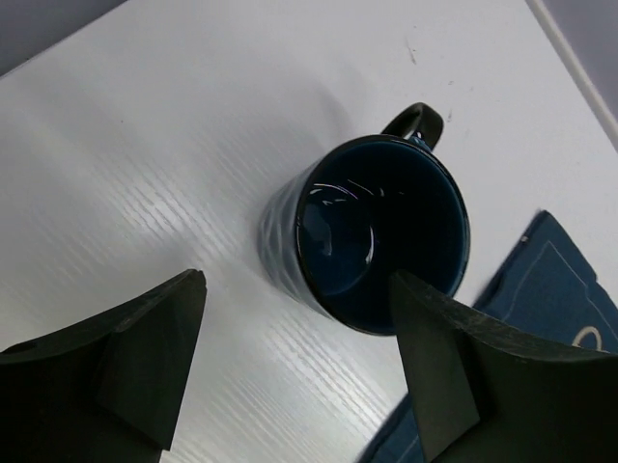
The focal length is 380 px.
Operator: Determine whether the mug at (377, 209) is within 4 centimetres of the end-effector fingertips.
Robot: no
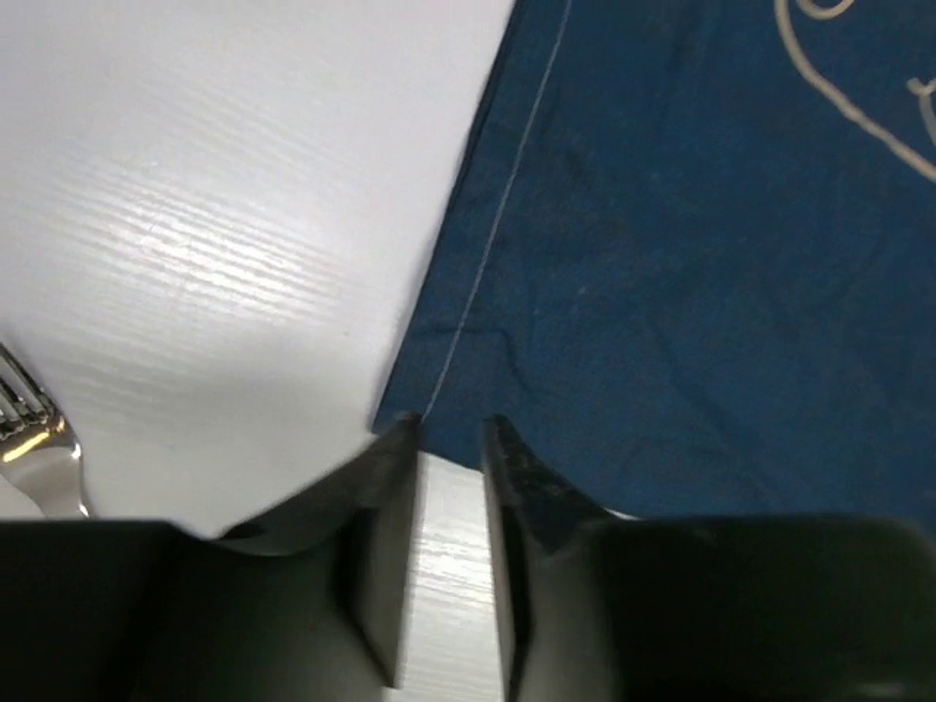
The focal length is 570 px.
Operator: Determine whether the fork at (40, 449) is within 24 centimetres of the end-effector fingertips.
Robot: yes
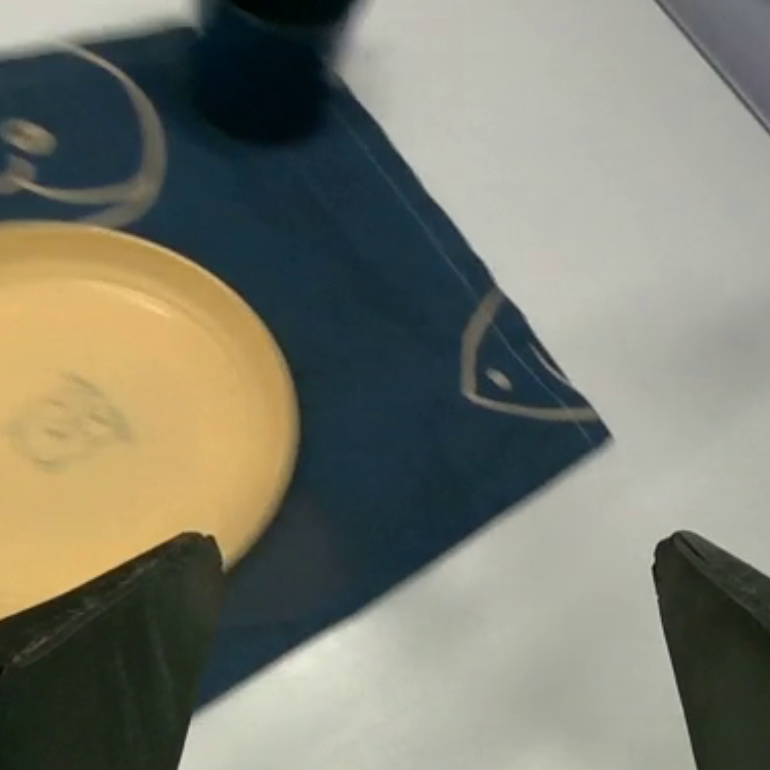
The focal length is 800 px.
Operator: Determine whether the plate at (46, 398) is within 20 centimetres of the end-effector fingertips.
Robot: no
